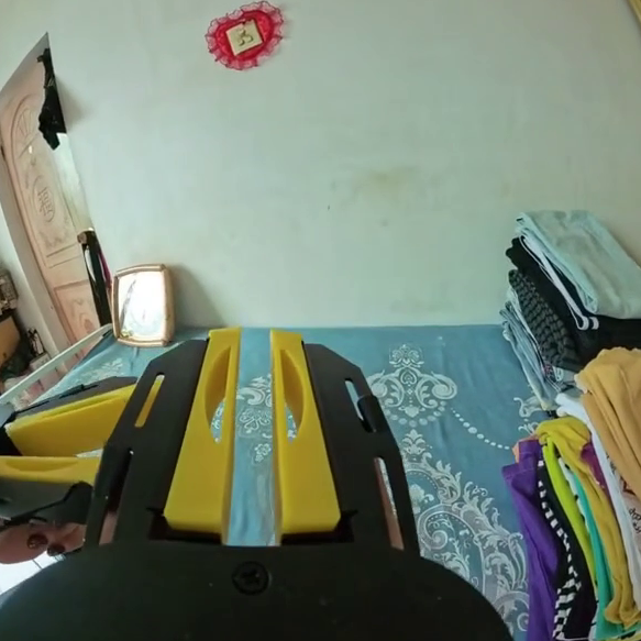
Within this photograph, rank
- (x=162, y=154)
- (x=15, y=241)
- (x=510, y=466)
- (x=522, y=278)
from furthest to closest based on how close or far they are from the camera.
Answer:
(x=15, y=241), (x=162, y=154), (x=522, y=278), (x=510, y=466)

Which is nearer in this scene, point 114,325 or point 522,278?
point 522,278

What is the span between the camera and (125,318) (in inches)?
62.06

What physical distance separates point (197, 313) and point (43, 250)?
1.822m

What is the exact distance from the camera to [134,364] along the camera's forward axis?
1.360 m

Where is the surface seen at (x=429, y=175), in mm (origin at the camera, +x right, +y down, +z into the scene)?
(428, -541, 1091)

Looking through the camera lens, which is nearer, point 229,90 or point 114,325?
point 229,90

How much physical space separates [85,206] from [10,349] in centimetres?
213.0

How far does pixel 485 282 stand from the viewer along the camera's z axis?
1201 millimetres

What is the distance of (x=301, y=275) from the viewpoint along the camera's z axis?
4.562 feet

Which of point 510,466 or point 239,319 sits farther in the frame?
point 239,319

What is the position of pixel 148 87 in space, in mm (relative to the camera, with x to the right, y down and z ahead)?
(-758, -1166, 1108)

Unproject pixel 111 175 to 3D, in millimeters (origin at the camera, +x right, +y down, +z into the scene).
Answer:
(-1127, -853, 1370)

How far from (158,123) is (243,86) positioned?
477 millimetres

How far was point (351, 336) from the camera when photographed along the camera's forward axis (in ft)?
4.336

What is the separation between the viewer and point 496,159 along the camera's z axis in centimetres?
99.8

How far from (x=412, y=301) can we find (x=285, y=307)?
58.6cm

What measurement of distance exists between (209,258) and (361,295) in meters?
0.759

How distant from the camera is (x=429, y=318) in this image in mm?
1328

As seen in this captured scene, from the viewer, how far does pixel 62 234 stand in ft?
5.797

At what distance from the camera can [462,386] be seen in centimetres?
94.0

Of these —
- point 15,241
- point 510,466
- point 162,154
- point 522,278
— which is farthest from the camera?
point 15,241

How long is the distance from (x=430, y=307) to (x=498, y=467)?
776mm
